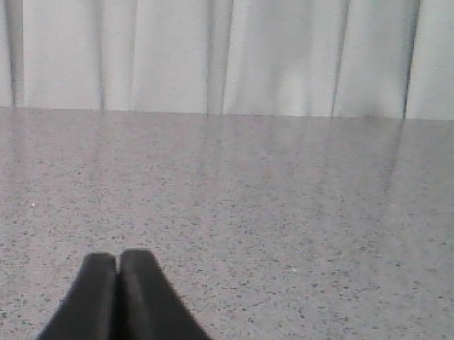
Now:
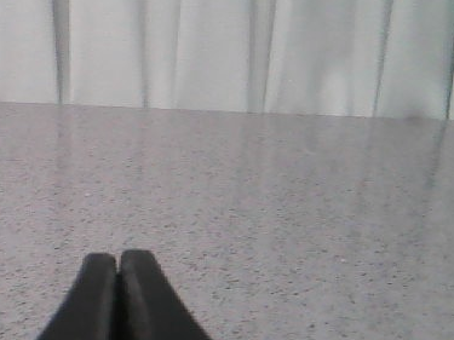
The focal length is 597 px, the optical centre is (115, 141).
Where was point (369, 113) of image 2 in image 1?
[327, 113]
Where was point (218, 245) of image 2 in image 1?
[167, 257]
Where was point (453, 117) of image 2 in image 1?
[410, 117]
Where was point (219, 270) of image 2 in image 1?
hidden
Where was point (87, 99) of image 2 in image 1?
[42, 102]
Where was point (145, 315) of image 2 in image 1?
on the gripper
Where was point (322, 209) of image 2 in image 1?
[276, 216]
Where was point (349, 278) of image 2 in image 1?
[300, 290]
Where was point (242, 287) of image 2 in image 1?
[189, 303]
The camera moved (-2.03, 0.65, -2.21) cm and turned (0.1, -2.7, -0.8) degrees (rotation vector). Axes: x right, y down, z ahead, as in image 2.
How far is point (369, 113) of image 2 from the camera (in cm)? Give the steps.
Match in image 1: (327, 113)
Lens distortion: small
Corrected for the turn = (327, 113) rotated by (-0.1, 2.7, 0.8) degrees = (360, 117)
Parallax in x = 360 - 369 = -9 px, too small to triangulate
Depth ≈ 79.0 cm
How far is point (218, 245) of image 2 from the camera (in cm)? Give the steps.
Match in image 1: (167, 257)
Lens distortion: small
Corrected for the turn = (167, 257) rotated by (-0.1, 2.7, 0.8) degrees = (194, 260)
Parallax in x = 194 - 218 = -24 px
Pixels from centre = 194 - 115 = 79 px
Depth = (focal length * move right - pixels from centre * move ahead) / parallax = (597 * (-2.03) - 79 * (-2.21)) / (-24) = (-1211.91 - (-174.59)) / (-24) = -1037.32 / (-24) = 43.2 cm
